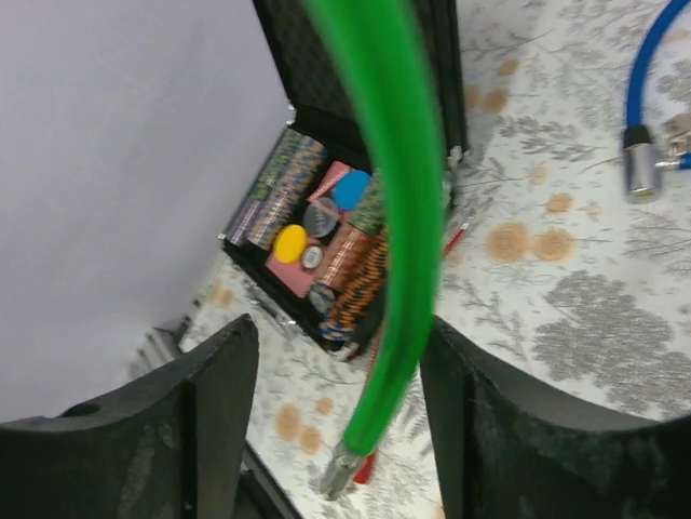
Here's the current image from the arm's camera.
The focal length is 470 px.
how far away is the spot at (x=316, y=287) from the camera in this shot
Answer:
504 millimetres
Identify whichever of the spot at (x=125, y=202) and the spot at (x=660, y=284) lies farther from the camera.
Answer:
The spot at (x=125, y=202)
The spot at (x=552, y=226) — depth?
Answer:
406 millimetres
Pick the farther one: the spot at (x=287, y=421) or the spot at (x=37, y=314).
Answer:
The spot at (x=37, y=314)
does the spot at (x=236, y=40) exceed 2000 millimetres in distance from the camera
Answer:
No
